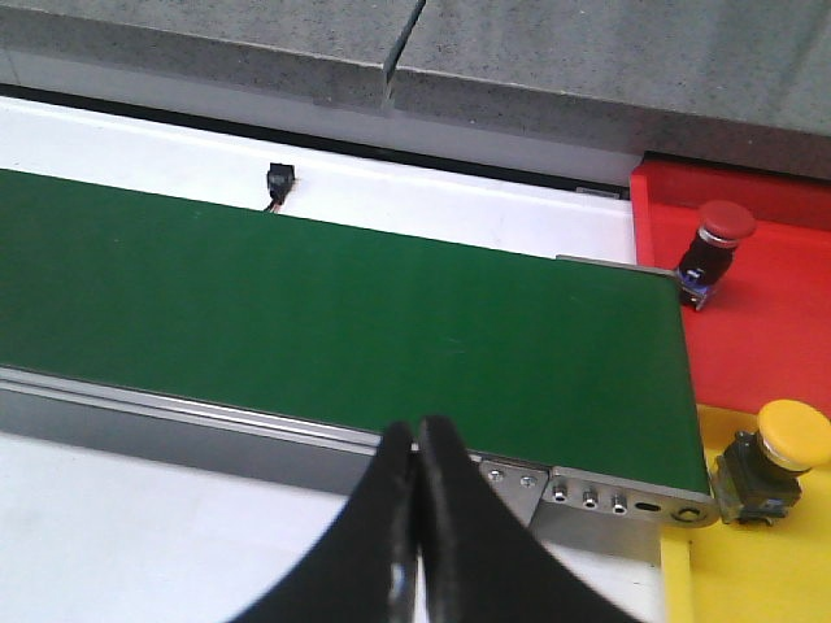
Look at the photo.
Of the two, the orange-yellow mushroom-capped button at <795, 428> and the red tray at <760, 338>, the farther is the red tray.
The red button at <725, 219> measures 1.4 inches across.
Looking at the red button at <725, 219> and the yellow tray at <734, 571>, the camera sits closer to the yellow tray.
